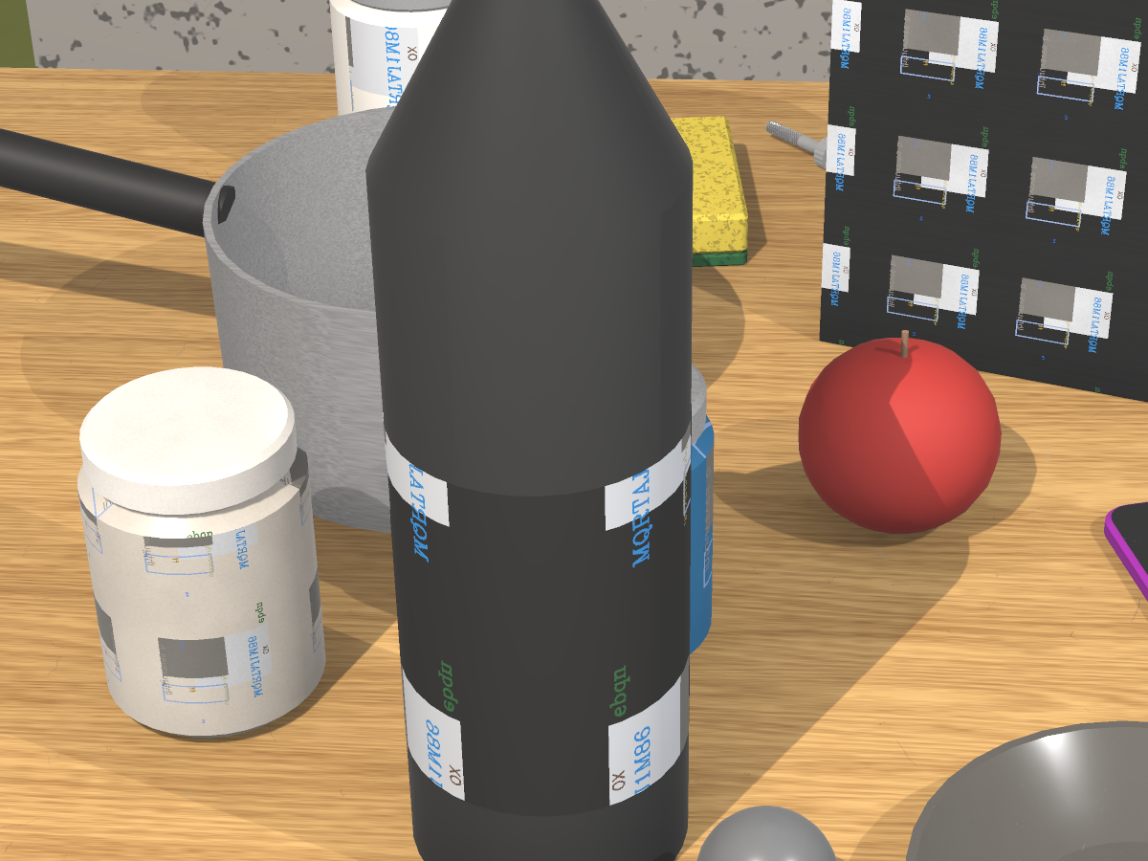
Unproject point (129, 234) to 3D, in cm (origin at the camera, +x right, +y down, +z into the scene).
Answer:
(-19.9, -8.8, 113.9)

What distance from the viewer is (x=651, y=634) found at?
2.397 feet

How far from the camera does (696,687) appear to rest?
86.3 cm

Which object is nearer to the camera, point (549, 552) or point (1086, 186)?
point (549, 552)

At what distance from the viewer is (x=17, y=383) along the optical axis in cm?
103.5

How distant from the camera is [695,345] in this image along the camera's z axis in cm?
104.9

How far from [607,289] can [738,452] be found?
13.05 inches

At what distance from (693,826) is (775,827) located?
0.068 metres

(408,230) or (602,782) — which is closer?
(408,230)

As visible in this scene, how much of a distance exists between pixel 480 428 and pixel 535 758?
0.114 metres

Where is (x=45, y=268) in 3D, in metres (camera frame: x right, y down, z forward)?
(-0.232, -0.071, 1.115)

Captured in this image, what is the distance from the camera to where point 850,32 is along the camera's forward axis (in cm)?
97.1

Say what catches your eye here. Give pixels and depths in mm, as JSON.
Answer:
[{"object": "bolt", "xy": [801, 142], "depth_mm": 1184}]

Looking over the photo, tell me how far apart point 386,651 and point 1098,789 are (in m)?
0.248

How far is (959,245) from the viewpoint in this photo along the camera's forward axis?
3.285ft

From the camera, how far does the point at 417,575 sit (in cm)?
72.4

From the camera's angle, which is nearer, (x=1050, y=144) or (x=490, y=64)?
(x=490, y=64)

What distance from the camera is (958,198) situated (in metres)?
0.991
